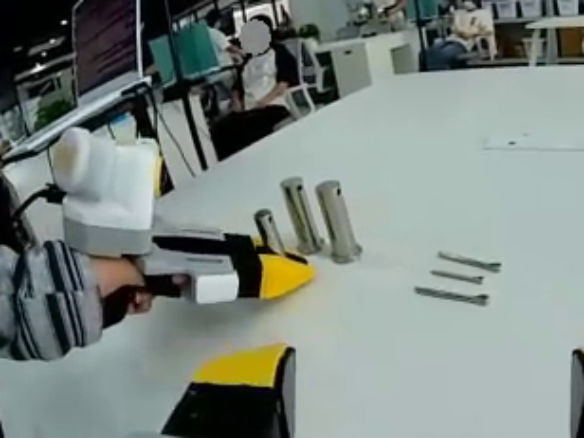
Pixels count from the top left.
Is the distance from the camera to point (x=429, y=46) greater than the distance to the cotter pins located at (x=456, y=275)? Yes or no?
Yes

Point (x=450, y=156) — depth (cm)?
46

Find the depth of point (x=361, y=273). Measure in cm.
30

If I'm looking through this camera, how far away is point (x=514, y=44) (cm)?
424

